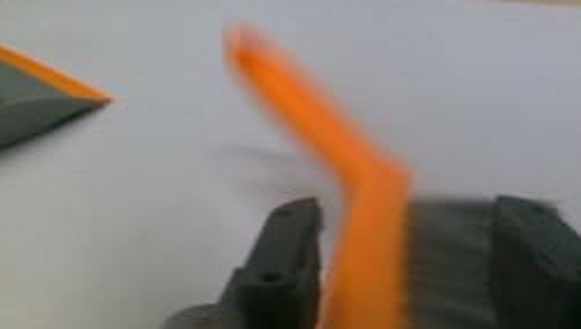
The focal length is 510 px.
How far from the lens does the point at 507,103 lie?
243 millimetres

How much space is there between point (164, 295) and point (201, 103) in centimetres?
14.1

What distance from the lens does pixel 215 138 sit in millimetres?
268

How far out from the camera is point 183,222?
0.714 feet

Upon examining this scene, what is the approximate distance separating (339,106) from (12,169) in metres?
0.172

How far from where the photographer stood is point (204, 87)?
31.8cm

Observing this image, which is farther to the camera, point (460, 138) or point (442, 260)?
point (460, 138)

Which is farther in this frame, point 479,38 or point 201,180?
point 479,38

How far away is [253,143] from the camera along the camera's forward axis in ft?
0.843

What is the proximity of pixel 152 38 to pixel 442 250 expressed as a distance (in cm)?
30.0

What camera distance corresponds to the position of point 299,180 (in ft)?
0.739

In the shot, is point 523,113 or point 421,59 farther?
point 421,59

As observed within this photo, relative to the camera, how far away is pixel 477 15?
33.1 centimetres

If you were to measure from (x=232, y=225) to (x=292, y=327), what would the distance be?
0.140m

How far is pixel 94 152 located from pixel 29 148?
4.5 cm

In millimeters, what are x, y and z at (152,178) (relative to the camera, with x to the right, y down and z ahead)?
(-63, 7, 249)

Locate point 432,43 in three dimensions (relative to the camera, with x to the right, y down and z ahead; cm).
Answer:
(8.8, -7.5, 31.0)

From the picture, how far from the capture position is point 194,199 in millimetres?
230

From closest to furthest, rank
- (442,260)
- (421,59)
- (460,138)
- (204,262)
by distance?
(442,260) → (204,262) → (460,138) → (421,59)

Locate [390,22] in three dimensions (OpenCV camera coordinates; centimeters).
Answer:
(6.9, -9.6, 34.7)

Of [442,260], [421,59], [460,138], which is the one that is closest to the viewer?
[442,260]

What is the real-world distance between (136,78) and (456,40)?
204 mm

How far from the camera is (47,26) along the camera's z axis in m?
0.469
